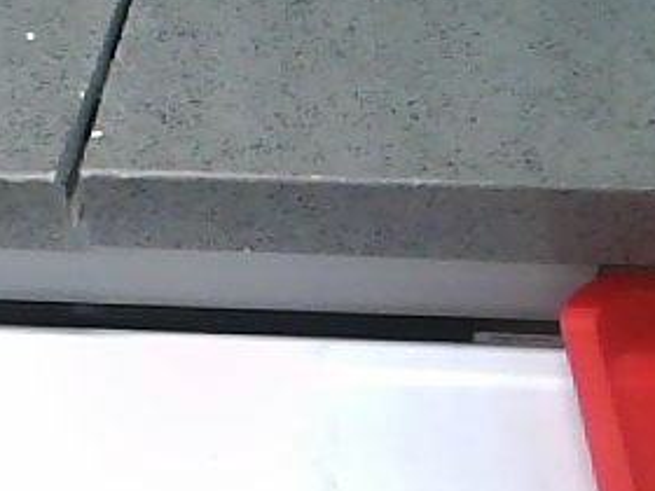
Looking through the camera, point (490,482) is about 472 millimeters away.
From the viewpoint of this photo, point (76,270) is 513 millimeters away.
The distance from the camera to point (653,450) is 484 millimeters.
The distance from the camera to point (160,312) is 535 millimeters.
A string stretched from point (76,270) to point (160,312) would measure 46 millimeters.
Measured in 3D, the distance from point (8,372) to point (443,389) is 194 millimeters.
